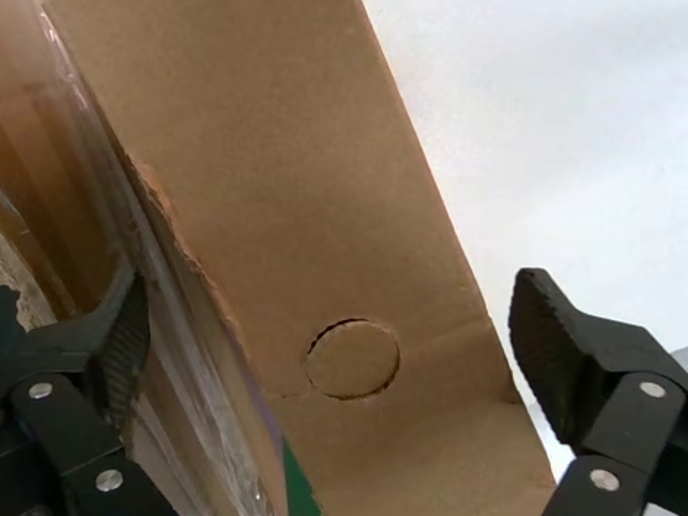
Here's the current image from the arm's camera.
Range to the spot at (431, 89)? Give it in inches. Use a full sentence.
The estimated depth of the spot at (431, 89) from the camera is 13.6 inches.
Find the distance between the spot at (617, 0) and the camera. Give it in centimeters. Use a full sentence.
Looking through the camera, the spot at (617, 0) is about 34.4 centimeters away.
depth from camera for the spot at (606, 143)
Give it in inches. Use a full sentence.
The camera sees the spot at (606, 143) at a depth of 14.8 inches.
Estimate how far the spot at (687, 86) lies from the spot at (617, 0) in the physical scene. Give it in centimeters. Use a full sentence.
The direct distance between the spot at (617, 0) and the spot at (687, 86) works out to 6.8 centimeters.
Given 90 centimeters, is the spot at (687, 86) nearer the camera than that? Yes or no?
yes
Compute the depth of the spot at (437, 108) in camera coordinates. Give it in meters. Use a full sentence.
The z-distance from the camera to the spot at (437, 108) is 0.351 meters.
